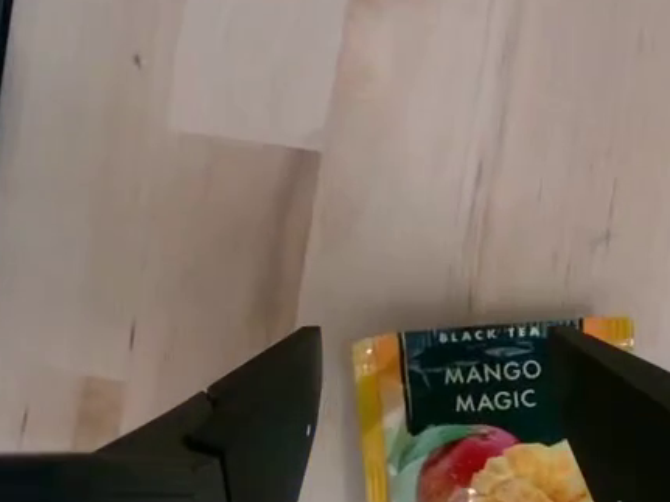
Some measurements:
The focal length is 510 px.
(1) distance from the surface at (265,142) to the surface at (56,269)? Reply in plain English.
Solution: I get 7.3 centimeters.
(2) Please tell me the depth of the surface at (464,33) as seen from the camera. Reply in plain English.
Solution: 12.8 centimeters.
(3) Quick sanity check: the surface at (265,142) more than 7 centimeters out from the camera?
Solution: Yes
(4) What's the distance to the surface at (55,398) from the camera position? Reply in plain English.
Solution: About 15.8 centimeters from the camera.
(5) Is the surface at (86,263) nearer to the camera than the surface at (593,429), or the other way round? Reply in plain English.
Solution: the surface at (593,429)
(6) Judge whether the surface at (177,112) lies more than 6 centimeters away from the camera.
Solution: Yes
